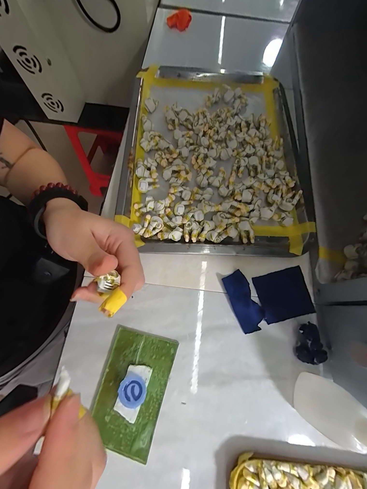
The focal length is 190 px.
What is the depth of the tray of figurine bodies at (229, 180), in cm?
29.1
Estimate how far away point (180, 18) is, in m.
0.396
